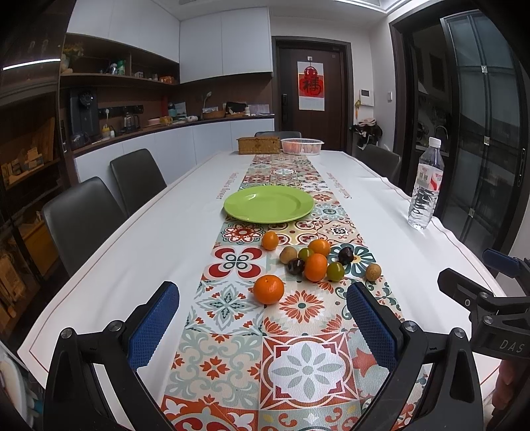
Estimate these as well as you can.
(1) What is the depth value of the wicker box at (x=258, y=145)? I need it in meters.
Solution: 1.15 m
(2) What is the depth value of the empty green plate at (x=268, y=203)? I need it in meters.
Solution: 0.52 m
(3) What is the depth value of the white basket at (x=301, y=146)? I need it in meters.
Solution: 1.08 m
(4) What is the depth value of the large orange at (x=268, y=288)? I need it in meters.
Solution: 0.24 m
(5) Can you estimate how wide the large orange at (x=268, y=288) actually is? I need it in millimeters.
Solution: 40 mm
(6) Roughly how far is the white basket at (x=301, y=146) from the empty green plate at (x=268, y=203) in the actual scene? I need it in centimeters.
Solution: 72 cm
